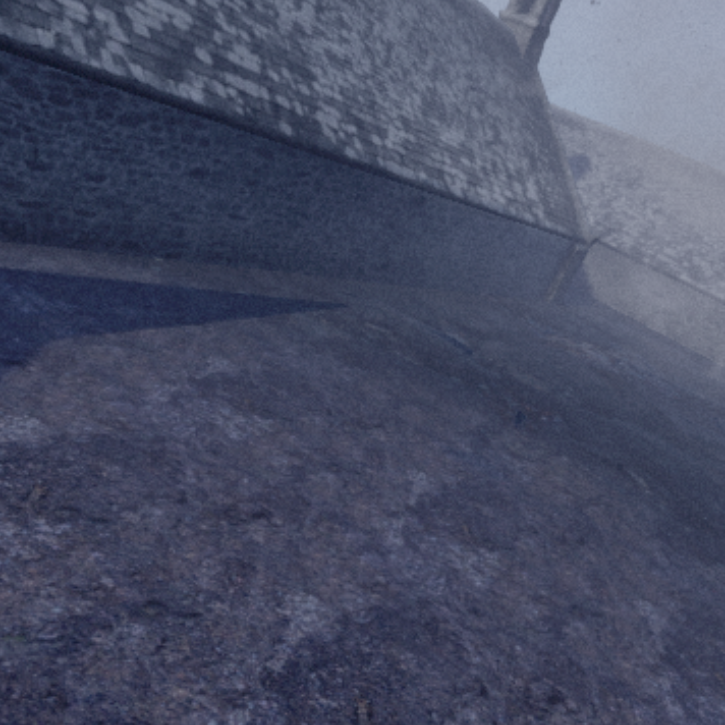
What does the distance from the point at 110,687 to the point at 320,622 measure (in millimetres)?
1806

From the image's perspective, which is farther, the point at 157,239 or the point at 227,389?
the point at 157,239

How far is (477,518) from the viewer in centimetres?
833

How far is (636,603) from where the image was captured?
25.8 feet

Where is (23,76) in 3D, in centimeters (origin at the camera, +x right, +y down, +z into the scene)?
(-471, -399, 967)

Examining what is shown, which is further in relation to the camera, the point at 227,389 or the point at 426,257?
the point at 426,257

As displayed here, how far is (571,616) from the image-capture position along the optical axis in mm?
7113

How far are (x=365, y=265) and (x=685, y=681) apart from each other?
41.8 feet

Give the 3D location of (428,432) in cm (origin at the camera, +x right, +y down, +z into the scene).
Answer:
(107, 112, 1021)

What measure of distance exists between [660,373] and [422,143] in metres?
12.3

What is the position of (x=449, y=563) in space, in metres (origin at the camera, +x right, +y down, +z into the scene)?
(0.99, 2.26, 7.17)

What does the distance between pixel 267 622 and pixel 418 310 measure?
12417mm

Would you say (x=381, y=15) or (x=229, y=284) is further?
(x=381, y=15)

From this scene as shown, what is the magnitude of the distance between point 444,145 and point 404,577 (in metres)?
15.0

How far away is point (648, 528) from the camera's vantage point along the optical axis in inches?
398

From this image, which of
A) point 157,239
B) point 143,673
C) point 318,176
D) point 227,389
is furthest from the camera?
point 318,176

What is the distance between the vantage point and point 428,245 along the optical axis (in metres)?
19.1

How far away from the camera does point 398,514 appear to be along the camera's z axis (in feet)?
25.3

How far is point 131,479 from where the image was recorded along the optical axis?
21.2 feet

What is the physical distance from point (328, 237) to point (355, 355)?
4766 millimetres

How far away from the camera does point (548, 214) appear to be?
960 inches

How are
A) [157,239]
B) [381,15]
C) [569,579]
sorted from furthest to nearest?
[381,15] > [157,239] > [569,579]

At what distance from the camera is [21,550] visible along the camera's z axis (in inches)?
205
